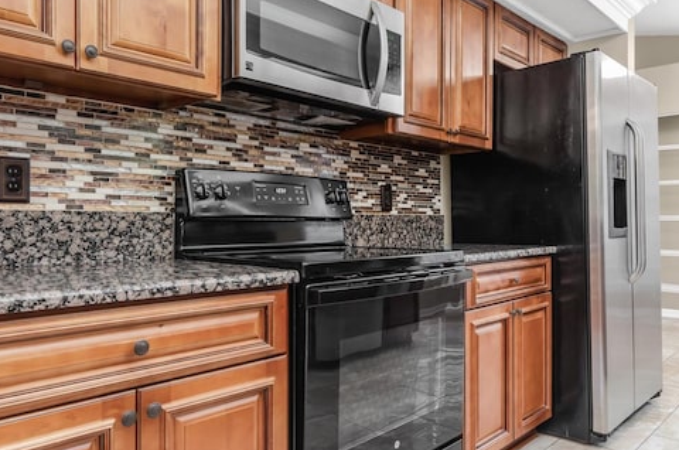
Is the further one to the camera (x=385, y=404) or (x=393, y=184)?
(x=393, y=184)

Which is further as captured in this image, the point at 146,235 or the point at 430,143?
the point at 430,143

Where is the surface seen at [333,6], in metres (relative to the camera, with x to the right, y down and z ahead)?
(-0.02, -0.75, 1.87)

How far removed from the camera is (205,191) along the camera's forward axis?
6.07 ft

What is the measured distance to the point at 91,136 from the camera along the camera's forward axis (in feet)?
5.44

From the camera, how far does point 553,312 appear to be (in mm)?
2613

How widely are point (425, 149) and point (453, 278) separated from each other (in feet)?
3.65

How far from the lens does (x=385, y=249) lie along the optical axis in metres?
2.03

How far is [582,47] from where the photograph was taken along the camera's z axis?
134 inches

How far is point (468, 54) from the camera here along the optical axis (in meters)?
2.60

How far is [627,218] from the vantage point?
2686 millimetres

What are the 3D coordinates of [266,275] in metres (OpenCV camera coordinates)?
(-0.18, 0.12, 1.35)

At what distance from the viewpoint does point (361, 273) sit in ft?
5.07

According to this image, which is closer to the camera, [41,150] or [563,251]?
[41,150]

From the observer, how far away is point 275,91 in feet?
5.67

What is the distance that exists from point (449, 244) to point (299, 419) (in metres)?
1.75

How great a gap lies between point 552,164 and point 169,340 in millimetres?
2048

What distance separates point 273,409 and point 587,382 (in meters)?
1.75

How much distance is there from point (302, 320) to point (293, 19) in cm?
97

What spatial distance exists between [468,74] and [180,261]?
5.41ft

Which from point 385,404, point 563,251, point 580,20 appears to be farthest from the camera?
point 580,20

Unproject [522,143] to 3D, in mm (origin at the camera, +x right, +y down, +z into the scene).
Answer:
(917, -407, 2711)

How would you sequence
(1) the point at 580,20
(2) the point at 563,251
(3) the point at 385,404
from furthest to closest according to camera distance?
(1) the point at 580,20
(2) the point at 563,251
(3) the point at 385,404
